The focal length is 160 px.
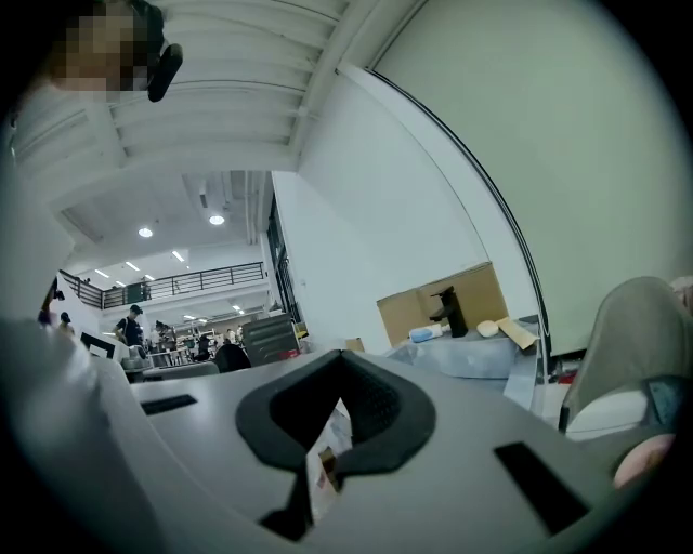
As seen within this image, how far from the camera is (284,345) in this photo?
1426 millimetres

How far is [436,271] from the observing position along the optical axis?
619 millimetres

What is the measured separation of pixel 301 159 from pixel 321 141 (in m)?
0.515

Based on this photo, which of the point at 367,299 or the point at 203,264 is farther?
the point at 203,264

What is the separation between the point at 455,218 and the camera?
20.23 inches

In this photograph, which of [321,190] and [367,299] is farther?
[321,190]

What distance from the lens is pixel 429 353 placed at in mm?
515

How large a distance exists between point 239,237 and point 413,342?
670.8cm

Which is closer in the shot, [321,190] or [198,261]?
[321,190]

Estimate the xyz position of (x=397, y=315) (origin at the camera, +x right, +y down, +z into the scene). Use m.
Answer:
(0.266, 0.210, 0.788)

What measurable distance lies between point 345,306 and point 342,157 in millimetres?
1125

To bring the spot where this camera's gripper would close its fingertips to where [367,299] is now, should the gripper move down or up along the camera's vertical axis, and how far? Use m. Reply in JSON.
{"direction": "down", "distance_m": 0.114}

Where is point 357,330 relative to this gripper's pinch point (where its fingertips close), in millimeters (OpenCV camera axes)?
(106, 389, 1121)

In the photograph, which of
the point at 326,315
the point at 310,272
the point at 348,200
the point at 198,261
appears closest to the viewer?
the point at 348,200

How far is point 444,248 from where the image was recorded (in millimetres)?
575

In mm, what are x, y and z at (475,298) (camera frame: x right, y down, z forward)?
(436, 81, 458)

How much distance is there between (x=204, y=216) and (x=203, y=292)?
2.442 meters

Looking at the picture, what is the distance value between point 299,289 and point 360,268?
156.6 cm

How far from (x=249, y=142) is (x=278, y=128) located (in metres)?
0.358

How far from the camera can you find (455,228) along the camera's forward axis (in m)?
0.522

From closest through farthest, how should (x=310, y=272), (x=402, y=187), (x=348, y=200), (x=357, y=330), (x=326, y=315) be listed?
(x=402, y=187)
(x=348, y=200)
(x=357, y=330)
(x=326, y=315)
(x=310, y=272)

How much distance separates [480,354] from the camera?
0.360 metres

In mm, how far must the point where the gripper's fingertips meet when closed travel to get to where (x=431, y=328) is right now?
569

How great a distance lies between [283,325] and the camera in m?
1.487

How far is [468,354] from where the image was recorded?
1.286 feet

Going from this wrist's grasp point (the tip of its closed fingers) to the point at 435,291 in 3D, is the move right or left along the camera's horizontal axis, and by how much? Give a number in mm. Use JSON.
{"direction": "right", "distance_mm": 362}

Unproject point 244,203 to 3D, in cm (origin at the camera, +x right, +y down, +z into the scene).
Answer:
(-330.9, -229.5, 464.2)
